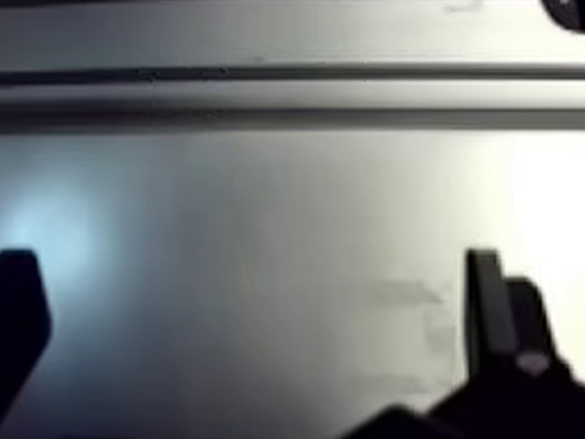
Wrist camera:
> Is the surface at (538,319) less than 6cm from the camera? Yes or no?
No.
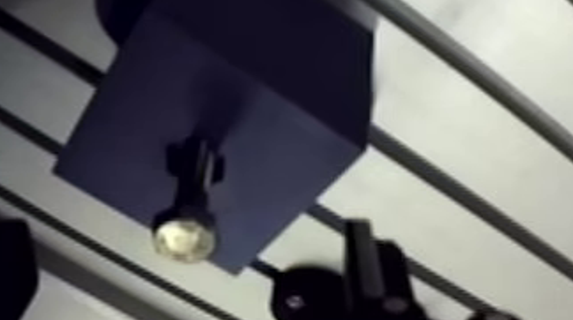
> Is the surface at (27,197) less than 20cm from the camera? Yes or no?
No.
